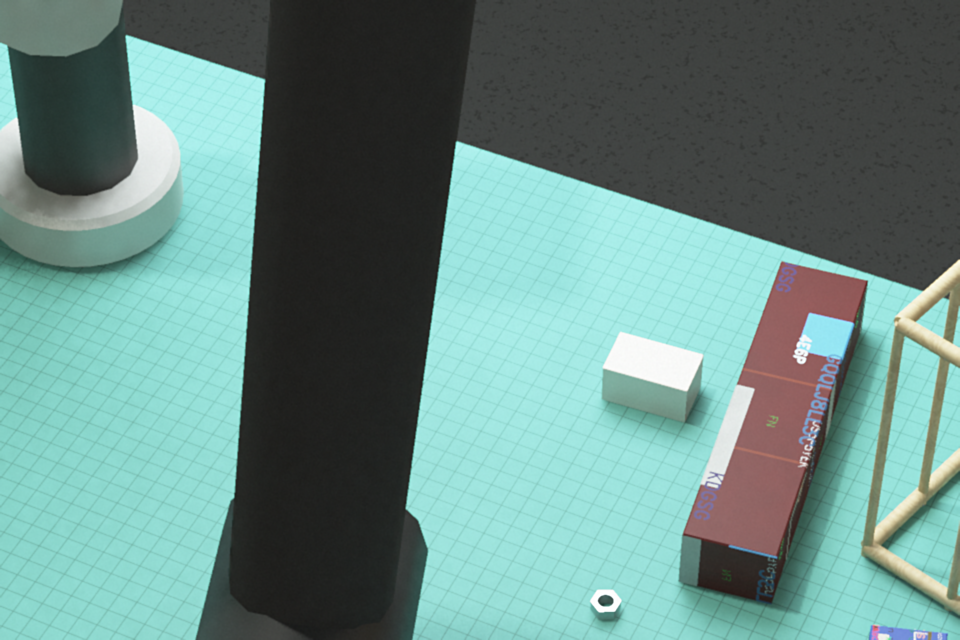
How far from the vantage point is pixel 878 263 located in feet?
8.293

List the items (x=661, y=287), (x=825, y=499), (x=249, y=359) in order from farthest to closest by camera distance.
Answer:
1. (x=661, y=287)
2. (x=825, y=499)
3. (x=249, y=359)

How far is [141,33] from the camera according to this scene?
2.738 meters

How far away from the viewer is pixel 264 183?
1.086 metres

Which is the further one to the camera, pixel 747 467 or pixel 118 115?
pixel 118 115

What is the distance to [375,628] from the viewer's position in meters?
1.258

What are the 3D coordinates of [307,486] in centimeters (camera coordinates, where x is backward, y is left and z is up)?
(-117.7, 6.9, -6.6)

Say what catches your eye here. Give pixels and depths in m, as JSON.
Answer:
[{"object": "box", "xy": [773, 434], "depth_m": 1.469}, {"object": "block", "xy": [652, 377], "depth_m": 1.513}]

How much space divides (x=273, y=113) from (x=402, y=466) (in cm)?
19.4

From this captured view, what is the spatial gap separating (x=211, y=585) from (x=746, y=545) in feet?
0.913

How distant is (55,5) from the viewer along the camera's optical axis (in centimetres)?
148.0

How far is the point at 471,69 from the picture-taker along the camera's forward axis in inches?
106.45

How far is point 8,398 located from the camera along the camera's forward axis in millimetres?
1534

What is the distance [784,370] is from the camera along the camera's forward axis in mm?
1500

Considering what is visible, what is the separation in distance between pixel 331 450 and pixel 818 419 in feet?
1.280

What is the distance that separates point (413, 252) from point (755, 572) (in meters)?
0.395

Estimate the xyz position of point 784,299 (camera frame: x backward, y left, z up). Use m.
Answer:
(-1.536, -0.158, 0.011)

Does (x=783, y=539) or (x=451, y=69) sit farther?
(x=783, y=539)
